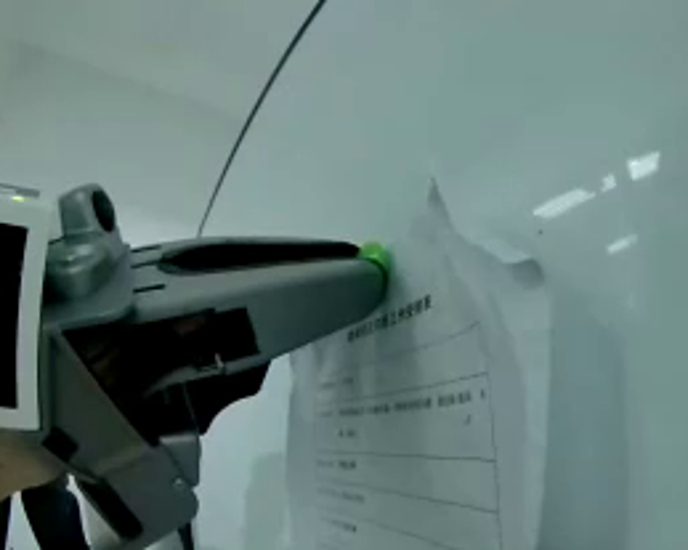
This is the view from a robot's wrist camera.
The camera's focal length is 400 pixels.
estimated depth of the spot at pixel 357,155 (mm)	273
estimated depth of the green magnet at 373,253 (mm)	201
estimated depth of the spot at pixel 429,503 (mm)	135
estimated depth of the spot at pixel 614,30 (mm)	111
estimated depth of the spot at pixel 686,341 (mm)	67
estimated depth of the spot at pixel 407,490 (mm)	146
